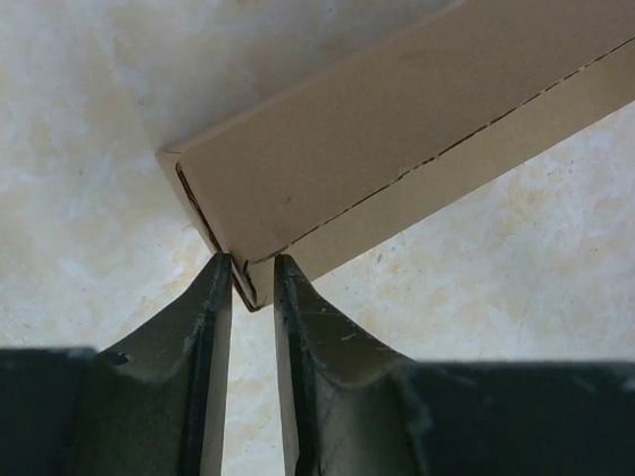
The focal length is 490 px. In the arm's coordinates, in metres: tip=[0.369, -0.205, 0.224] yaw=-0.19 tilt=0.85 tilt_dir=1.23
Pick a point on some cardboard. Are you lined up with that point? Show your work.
Cardboard: at (256, 180)
Spot straight below the gripper: (250, 265)
Gap right in the picture ≈ 0.005 m
Gap up in the picture ≈ 0.027 m
Picture right, in the arm's axes = (cos(yaw), sin(yaw)) = (cos(-0.19), sin(-0.19)) = (0.982, -0.189)
Picture up, in the arm's axes = (-sin(yaw), cos(yaw)) = (0.189, 0.982)
Move = gap right × picture right + gap up × picture up = 0.005 × (0.982, -0.189) + 0.027 × (0.189, 0.982) = (0.010, 0.026) m
New position = tip + move = (0.369, -0.205) + (0.010, 0.026) = (0.379, -0.179) m
Length of the move = √(0.010² + 0.026²) = 0.028 m
Lined up (within 0.02 m)? 0.028 ≥ 0.02, so no
